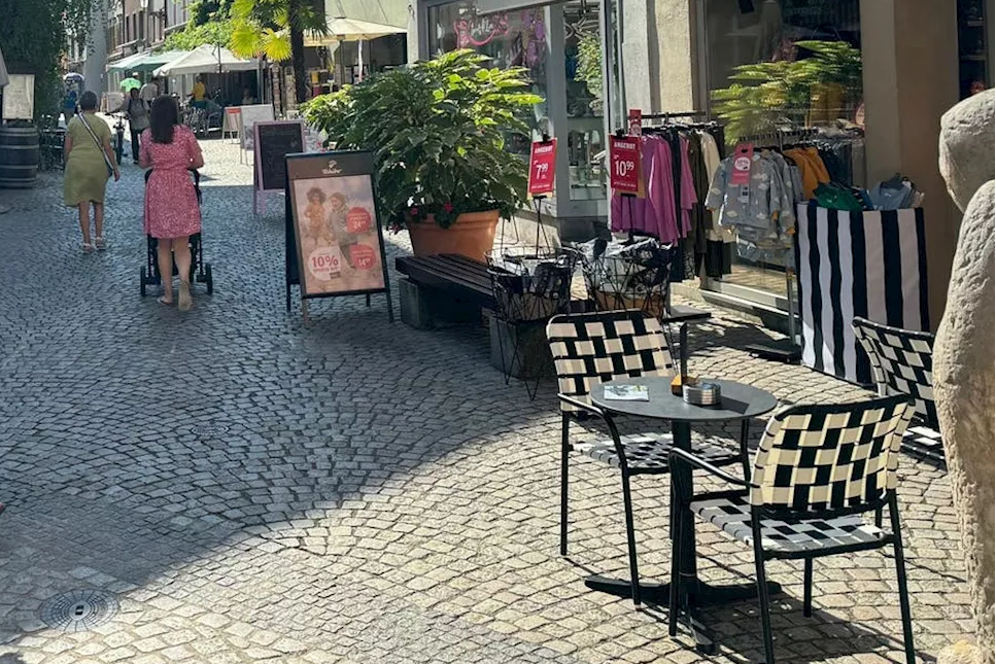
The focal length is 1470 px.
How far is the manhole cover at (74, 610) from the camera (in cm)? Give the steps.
Opposite edges: (39, 618), (118, 603)
Real span ≈ 28.7 cm
Span in pixels = sqrt((118 - 39)^2 + (618 - 603)^2) = 80 px
Distance from the camera = focal length * real span / span in pixels = 1470 * 28.7 / 80 = 527.4 cm
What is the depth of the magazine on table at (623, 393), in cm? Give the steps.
Opposite edges: (602, 392), (648, 393)
Real span ≈ 16.5 cm
Span in pixels = sqrt((648 - 602)^2 + (393 - 392)^2) = 46 px
Distance from the camera = focal length * real span / span in pixels = 1470 * 16.5 / 46 = 527.3 cm
